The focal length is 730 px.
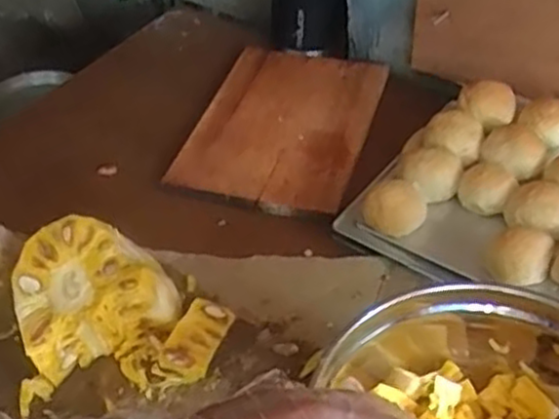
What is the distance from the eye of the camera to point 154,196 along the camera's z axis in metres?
1.063

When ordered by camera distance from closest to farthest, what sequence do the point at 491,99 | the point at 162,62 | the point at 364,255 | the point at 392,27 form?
the point at 364,255 → the point at 491,99 → the point at 392,27 → the point at 162,62

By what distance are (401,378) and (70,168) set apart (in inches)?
25.12

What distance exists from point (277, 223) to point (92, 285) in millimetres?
286

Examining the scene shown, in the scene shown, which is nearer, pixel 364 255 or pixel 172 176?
pixel 364 255

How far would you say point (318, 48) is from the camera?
1295mm

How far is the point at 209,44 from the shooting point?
134.4 cm

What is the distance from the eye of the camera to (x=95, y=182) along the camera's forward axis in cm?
111.3

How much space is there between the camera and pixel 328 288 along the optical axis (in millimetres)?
896

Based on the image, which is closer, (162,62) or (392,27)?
(392,27)

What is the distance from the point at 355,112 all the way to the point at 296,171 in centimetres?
16.2

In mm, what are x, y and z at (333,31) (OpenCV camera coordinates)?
(93, -311, 1276)

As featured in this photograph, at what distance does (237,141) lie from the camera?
1114 millimetres

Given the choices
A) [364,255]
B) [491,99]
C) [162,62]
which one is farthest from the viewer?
[162,62]

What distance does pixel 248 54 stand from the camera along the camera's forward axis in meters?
1.289

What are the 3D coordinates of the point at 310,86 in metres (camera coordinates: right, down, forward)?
(0.052, -0.205, 1.210)

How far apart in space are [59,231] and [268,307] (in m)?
0.271

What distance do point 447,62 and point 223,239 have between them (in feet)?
1.492

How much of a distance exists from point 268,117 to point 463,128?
1.013 feet

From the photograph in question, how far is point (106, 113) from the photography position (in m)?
1.226

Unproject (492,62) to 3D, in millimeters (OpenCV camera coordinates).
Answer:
(319, -220, 1100)

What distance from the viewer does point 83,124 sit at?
1179 millimetres

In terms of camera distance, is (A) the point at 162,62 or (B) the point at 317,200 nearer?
(B) the point at 317,200
